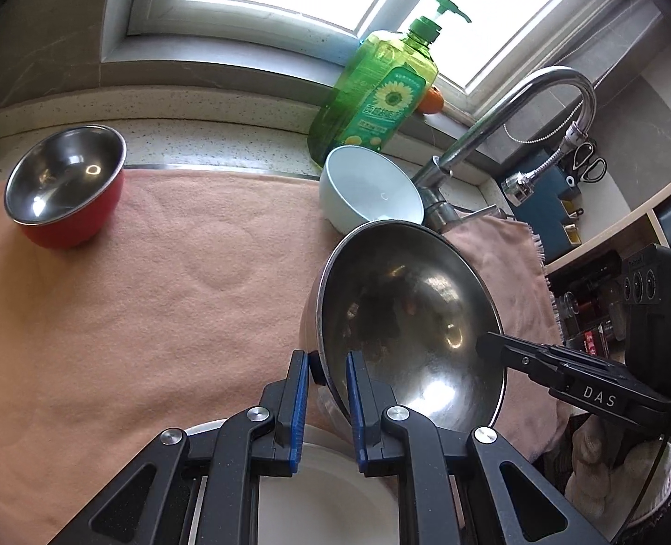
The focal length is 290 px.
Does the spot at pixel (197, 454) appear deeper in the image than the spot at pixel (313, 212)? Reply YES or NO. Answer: NO.
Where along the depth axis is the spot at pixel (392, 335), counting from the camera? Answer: 0.177 meters.
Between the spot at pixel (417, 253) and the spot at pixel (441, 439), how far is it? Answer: 0.137 meters.
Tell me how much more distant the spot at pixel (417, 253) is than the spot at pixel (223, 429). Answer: 0.122 meters.
